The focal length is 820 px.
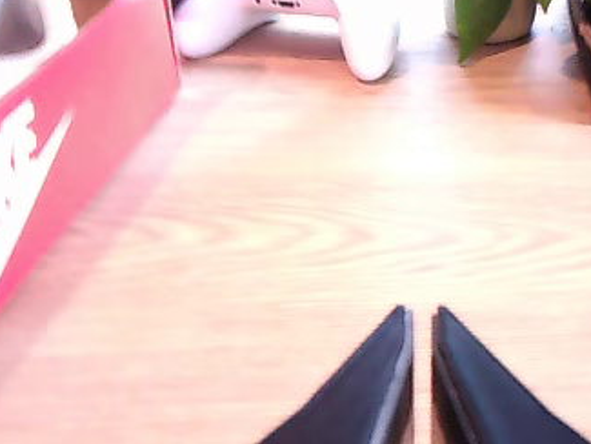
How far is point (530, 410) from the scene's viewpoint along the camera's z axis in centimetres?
9.5

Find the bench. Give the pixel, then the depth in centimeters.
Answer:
[579, 244], 35.5 centimeters

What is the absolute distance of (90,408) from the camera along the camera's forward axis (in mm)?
318

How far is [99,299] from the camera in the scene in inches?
14.45

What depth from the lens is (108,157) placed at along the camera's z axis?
442 mm

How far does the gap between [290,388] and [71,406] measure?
78 millimetres

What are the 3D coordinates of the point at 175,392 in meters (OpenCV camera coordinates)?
(-0.043, 0.062, 0.318)

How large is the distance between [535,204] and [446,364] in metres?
0.291

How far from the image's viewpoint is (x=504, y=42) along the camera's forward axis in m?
0.537

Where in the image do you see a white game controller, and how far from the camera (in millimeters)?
(291, 10), 533 millimeters

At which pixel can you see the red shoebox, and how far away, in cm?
(17,190), 36.7 cm

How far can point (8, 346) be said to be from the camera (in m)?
0.351

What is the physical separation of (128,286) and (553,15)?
0.364 m

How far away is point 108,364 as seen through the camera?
0.334 meters

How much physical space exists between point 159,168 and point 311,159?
0.264 feet

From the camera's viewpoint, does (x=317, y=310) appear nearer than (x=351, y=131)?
Yes

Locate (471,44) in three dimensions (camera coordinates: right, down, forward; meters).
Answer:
(0.112, -0.113, 0.512)

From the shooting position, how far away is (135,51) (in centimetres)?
45.2
